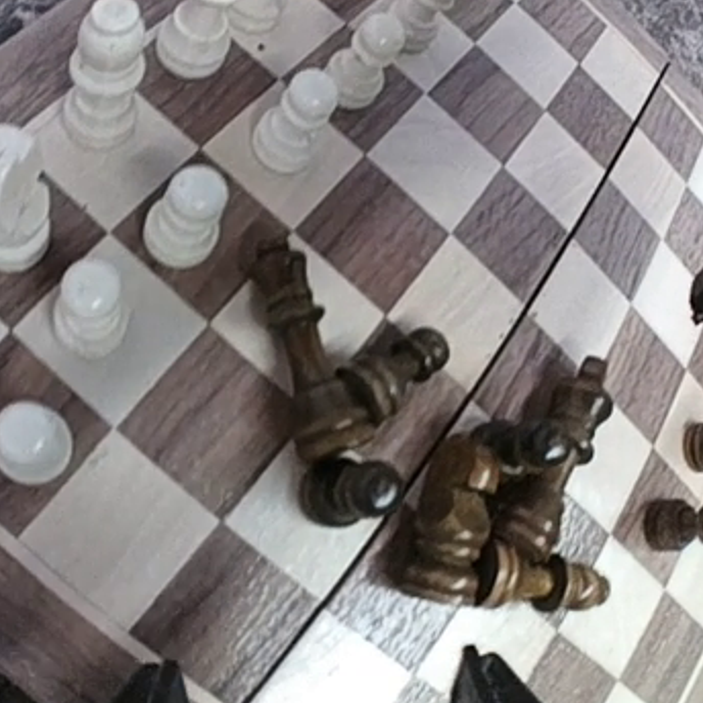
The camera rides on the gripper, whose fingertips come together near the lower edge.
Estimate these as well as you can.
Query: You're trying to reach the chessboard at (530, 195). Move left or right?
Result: From what I can see, right.
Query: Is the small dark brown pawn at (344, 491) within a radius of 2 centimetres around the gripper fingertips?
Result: No.
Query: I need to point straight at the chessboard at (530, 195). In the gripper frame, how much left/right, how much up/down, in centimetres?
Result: It's 6.1 centimetres right and 4.2 centimetres up in the gripper's frame.
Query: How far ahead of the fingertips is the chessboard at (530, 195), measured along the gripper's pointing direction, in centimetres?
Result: Around 12.7 centimetres forward.
